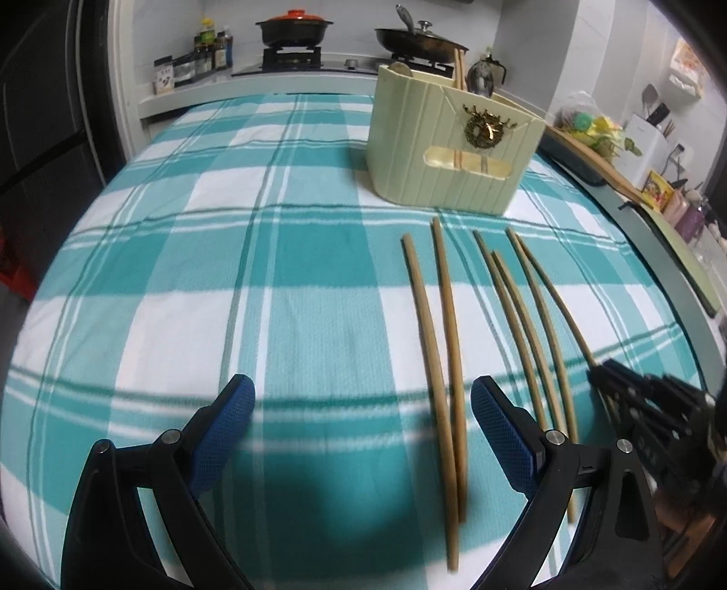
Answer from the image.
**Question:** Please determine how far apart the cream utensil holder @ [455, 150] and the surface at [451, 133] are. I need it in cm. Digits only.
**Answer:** 1.8

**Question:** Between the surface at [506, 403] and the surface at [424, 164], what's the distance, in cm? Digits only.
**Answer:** 21.1

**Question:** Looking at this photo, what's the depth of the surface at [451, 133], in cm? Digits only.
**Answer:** 20.0

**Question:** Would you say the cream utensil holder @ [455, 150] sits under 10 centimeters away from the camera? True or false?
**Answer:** False

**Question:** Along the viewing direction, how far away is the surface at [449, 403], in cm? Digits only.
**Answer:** 14.7

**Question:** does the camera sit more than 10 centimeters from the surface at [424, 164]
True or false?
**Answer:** True

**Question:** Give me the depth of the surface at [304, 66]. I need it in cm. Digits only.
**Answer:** 58.4

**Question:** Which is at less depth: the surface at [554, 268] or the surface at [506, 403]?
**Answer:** surface at [506, 403]

